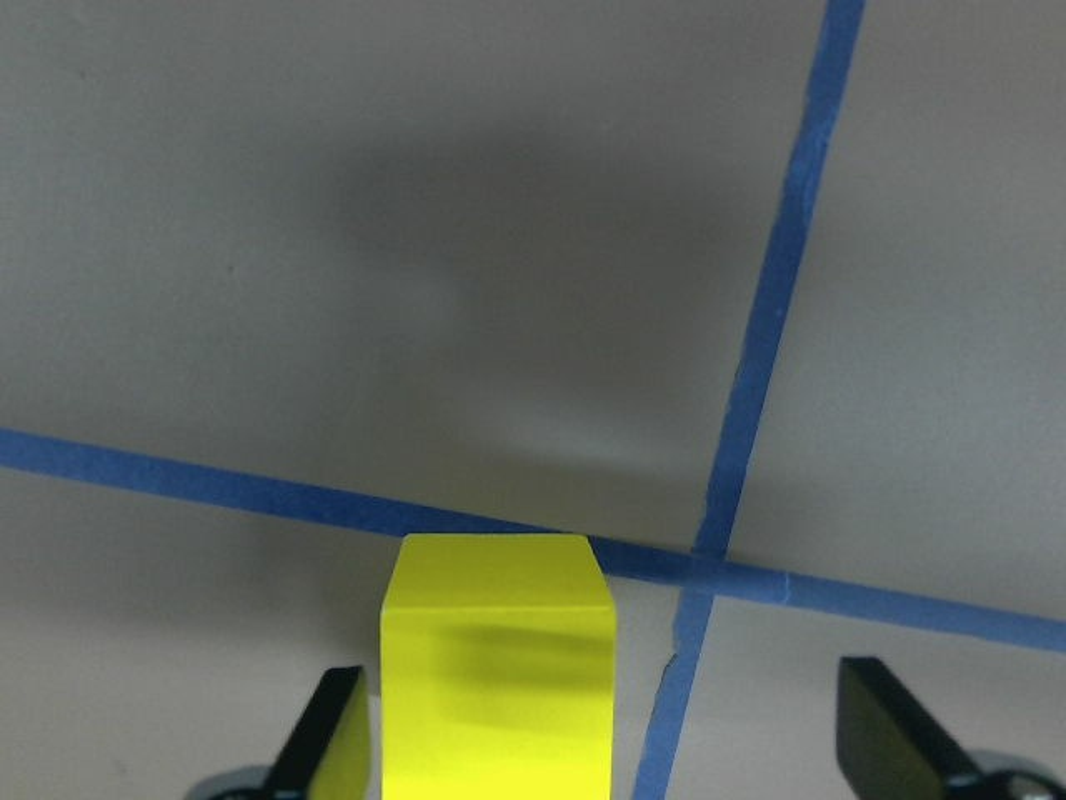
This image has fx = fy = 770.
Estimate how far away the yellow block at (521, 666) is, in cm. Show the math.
Real span: about 4.8 cm
Opposite edges: (380, 666), (615, 666)
Span in pixels = 615 - 380 = 235 px
Depth = focal length * real span / span in pixels = 770 * 4.8 / 235 = 15.7 cm
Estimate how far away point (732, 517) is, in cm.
21.1
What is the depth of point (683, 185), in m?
0.199
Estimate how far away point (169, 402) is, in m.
0.197
